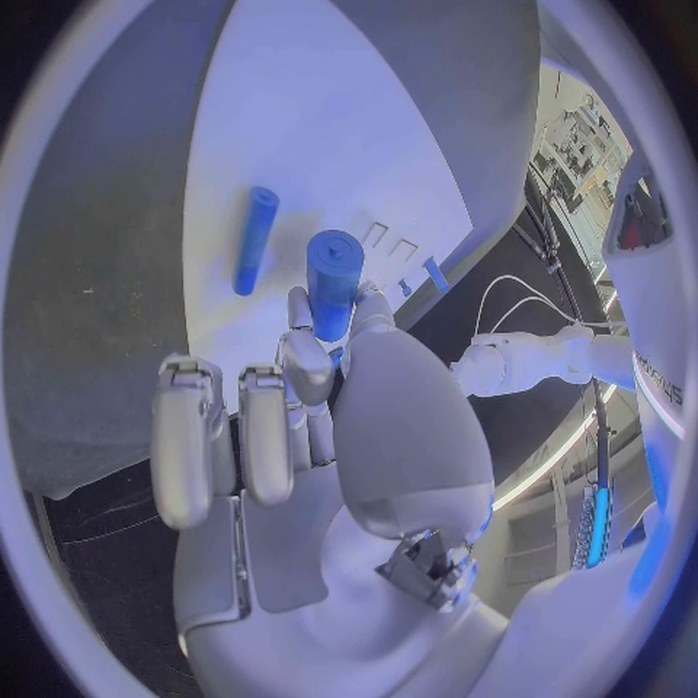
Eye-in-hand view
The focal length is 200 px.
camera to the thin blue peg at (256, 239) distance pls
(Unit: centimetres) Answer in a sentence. Looking through the camera, the thin blue peg at (256, 239) is about 8.2 centimetres away.
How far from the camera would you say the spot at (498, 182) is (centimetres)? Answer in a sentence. The spot at (498, 182) appears at a camera distance of 19.8 centimetres.
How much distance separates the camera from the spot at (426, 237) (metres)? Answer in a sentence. Along the camera's viewing axis, the spot at (426, 237) is 0.211 metres out.
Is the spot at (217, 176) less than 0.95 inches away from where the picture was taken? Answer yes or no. No
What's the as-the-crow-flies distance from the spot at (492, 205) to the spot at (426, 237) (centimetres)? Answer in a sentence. In the real scene, the spot at (492, 205) and the spot at (426, 237) are separated by 19.6 centimetres, point to point.
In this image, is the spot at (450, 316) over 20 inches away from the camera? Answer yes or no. Yes
